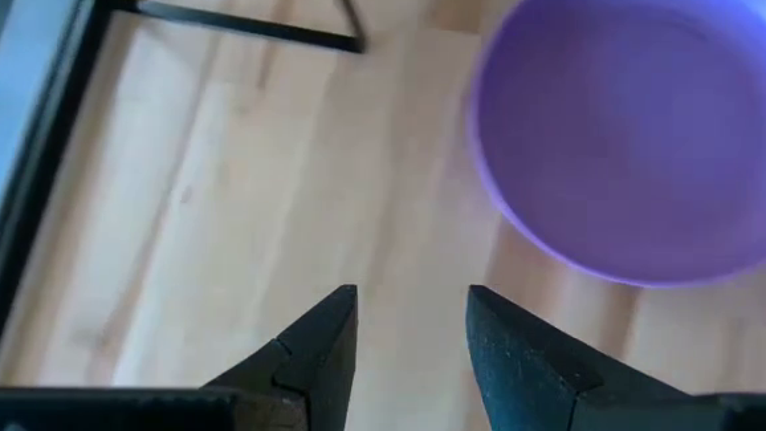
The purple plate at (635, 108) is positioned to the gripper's right.
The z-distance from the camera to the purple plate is 0.262 meters.
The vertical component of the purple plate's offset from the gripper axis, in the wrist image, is 0.037 meters up.
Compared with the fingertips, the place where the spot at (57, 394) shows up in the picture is lower.
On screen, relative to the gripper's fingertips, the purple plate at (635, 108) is higher.
